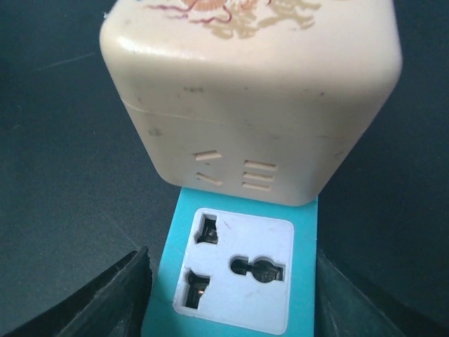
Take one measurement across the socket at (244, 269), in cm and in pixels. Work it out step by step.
True span ≈ 3.3 cm
Endpoints: (183, 257), (290, 279)
Span in pixels = √((290 - 183)² + (279 - 257)²) = 109 px
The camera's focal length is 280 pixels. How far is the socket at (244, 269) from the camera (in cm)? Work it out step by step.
Depth = focal length × true span / span in pixels = 280 × 3.3 / 109 = 8.5 cm
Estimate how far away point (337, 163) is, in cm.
6.8
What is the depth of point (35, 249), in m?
0.123
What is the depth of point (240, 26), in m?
0.049
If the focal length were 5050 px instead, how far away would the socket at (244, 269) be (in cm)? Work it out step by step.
Depth = focal length × true span / span in pixels = 5050 × 3.3 / 109 = 152.9 cm
